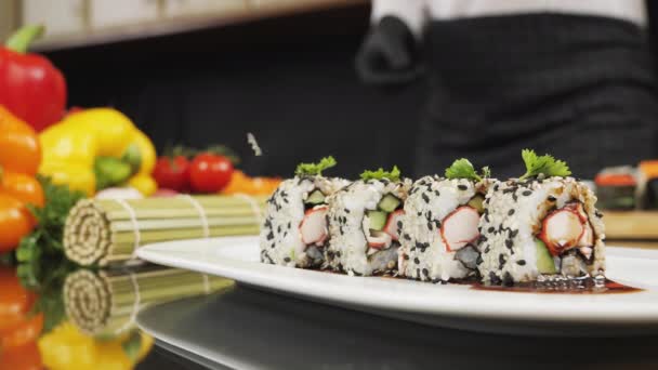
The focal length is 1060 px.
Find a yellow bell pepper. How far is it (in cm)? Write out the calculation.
Location: (97, 152)
Endpoints: (41, 144), (155, 160)
Apparent size = sqrt((155 - 41)^2 + (160 - 144)^2) = 115 px
Actual size ≈ 8.7 cm
Depth = focal length * actual size / apparent size = 1060 * 8.7 / 115 = 80.2 cm
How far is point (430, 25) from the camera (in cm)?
103.6
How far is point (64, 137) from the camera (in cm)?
79.2
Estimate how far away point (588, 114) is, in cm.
94.0
